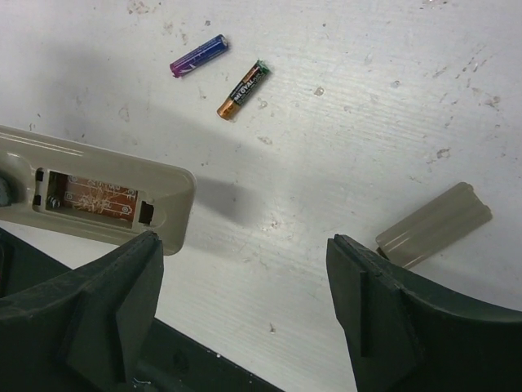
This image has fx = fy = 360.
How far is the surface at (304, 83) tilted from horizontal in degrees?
0 deg
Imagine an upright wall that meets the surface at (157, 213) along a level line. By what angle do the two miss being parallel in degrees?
59 deg
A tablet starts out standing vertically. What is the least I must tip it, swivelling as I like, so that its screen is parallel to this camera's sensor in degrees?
67 deg
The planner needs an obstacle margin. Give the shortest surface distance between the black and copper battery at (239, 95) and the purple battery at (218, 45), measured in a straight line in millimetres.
25 millimetres
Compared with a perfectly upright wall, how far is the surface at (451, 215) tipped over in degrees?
80 deg
